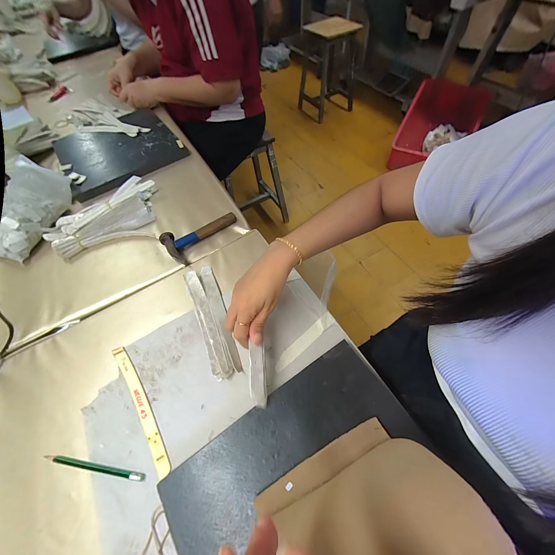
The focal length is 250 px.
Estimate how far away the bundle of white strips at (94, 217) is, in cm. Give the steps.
Opposite edges: (42, 234), (152, 205)
Physical size parallel to the image plane ≈ 25.8 cm
Size in pixels = √((152 − 42)² + (234 − 205)²) = 114 px
Distance = focal length × physical size / size in pixels = 250 × 25.8 / 114 = 56.6 cm
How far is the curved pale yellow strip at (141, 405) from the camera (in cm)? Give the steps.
Opposite edges: (119, 346), (167, 475)
Physical size parallel to the image plane ≈ 20.4 cm
Size in pixels = √((167 − 119)² + (475 − 346)²) = 138 px
Distance = focal length × physical size / size in pixels = 250 × 20.4 / 138 = 37.0 cm
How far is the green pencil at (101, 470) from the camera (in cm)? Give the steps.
Opposite edges: (44, 457), (145, 478)
Physical size parallel to the image plane ≈ 13.7 cm
Size in pixels = √((145 − 44)² + (478 − 457)²) = 103 px
Distance = focal length × physical size / size in pixels = 250 × 13.7 / 103 = 33.3 cm
